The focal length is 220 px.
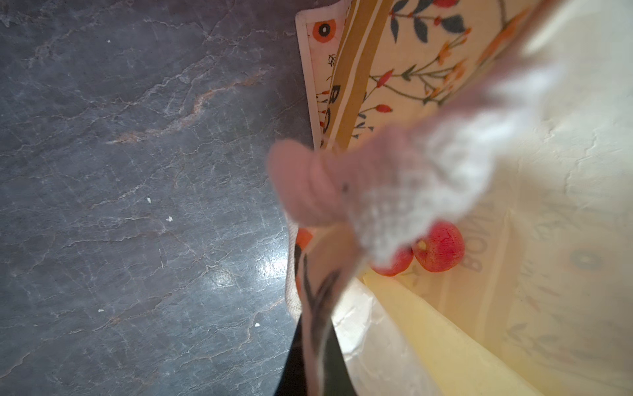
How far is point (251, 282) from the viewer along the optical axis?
305mm

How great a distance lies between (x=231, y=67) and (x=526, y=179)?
32.5 centimetres

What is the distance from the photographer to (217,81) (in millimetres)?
245

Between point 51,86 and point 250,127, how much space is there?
0.616ft

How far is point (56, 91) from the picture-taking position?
217mm

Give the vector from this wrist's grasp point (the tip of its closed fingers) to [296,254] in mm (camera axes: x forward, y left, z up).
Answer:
(26, 8, 21)

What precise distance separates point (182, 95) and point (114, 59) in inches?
2.59

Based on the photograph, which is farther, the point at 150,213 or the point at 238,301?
the point at 238,301

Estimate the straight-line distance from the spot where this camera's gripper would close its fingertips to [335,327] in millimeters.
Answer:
16

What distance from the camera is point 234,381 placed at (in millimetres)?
334

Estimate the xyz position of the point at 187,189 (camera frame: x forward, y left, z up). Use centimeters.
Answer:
(26.2, 14.9, 0.8)

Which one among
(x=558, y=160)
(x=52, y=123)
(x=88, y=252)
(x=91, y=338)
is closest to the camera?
(x=558, y=160)

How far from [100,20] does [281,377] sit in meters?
0.322

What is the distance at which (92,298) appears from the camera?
0.265 meters

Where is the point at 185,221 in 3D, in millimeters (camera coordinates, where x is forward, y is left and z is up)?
(269, 156, -28)

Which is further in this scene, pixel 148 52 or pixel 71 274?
pixel 71 274

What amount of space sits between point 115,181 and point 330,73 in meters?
0.268

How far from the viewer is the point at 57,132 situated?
8.82 inches

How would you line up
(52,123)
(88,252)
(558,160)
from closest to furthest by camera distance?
(558,160), (52,123), (88,252)

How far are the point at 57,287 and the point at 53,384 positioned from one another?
0.417 feet

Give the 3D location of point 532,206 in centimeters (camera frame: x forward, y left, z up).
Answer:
(22.2, -21.9, -0.9)

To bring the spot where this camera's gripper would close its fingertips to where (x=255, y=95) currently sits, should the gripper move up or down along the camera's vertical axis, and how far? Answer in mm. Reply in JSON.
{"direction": "up", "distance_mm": 160}

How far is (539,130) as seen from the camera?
19.9cm

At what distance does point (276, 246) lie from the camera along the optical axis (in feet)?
0.989

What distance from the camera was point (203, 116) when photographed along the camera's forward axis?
249 mm

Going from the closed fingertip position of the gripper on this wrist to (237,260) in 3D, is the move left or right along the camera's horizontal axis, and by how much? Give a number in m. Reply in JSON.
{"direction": "left", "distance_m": 0.100}

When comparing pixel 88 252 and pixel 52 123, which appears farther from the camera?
pixel 88 252
